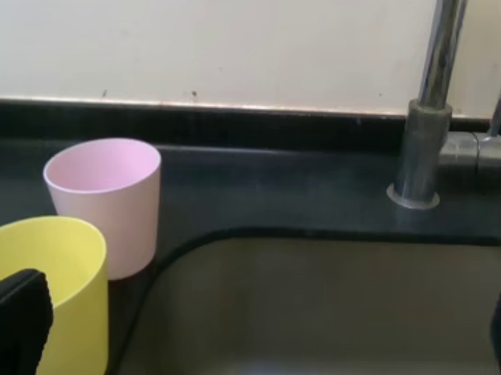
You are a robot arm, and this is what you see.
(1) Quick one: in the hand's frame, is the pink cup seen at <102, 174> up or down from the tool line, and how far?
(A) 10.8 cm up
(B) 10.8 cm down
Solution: B
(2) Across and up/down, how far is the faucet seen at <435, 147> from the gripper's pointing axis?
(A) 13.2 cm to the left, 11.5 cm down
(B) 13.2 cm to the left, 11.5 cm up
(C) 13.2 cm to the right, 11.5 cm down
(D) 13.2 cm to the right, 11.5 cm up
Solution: C
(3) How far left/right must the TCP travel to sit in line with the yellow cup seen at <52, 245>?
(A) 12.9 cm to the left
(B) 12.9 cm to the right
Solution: A
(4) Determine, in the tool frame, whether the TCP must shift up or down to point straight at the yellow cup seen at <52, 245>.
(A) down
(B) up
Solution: A
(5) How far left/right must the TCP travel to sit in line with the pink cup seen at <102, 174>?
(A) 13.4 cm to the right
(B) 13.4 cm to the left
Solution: B
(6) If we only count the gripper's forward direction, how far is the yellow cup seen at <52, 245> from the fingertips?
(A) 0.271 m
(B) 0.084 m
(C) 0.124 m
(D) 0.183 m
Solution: C
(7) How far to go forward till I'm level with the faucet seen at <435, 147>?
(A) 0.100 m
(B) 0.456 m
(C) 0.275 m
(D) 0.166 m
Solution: C
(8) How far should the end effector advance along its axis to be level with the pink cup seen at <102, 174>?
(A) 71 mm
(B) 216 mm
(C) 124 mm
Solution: B
